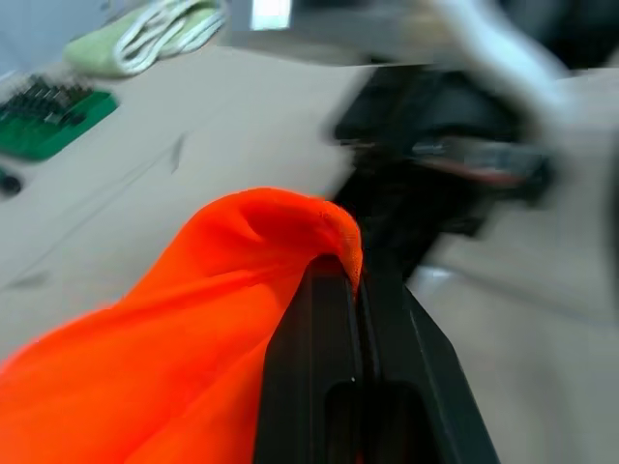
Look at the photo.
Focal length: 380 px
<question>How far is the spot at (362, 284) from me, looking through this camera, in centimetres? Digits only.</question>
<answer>7.3</answer>
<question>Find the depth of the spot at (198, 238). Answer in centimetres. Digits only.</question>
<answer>11.4</answer>
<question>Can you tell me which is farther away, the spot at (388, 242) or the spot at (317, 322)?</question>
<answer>spot at (388, 242)</answer>
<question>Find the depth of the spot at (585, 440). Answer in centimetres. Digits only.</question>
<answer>12.0</answer>
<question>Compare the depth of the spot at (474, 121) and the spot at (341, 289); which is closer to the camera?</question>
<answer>spot at (341, 289)</answer>
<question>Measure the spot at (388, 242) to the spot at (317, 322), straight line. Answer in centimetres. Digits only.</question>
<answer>5.8</answer>
